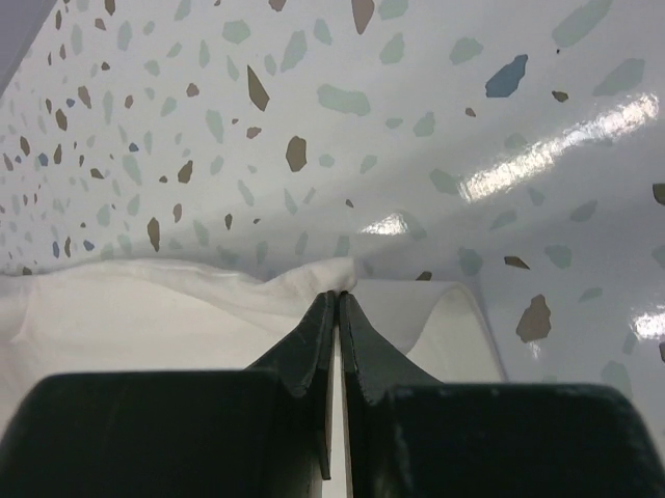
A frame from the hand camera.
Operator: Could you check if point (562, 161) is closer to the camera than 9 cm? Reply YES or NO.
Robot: NO.
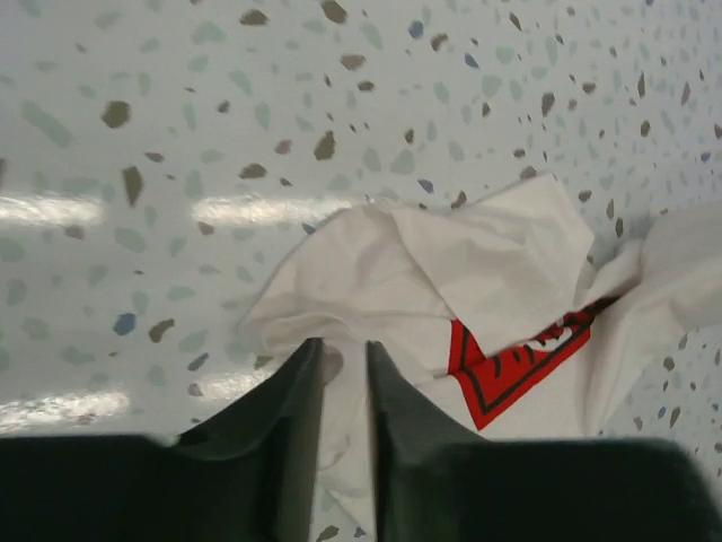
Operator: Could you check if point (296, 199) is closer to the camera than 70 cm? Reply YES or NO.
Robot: YES.
